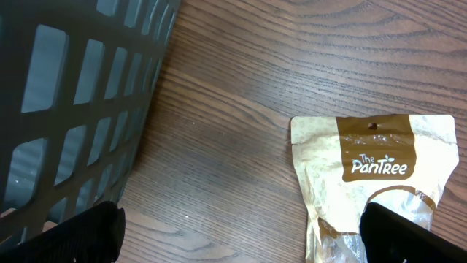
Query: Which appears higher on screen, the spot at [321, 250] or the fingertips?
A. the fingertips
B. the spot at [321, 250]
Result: A
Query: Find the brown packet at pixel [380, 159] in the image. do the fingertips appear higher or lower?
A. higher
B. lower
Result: B
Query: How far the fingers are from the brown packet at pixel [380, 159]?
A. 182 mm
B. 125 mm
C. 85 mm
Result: A
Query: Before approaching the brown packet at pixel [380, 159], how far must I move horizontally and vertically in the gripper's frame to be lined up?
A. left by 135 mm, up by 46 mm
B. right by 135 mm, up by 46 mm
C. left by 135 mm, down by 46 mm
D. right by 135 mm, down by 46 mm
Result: D
